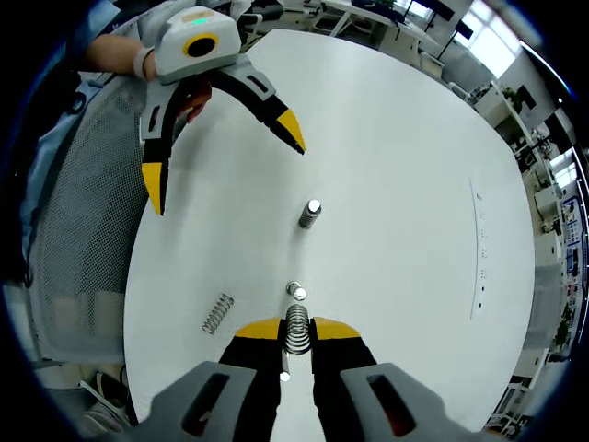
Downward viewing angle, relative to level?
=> 74°.
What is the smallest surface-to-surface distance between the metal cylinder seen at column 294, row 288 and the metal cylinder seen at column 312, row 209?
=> 6.1 cm.
